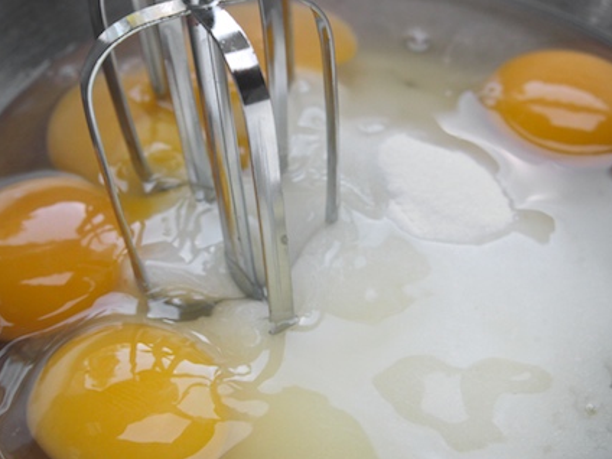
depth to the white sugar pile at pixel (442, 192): 0.289 m
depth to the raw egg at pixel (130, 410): 0.249 m
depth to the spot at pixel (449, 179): 0.292 m
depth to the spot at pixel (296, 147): 0.302 m
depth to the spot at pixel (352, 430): 0.259 m
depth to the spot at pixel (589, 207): 0.290 m
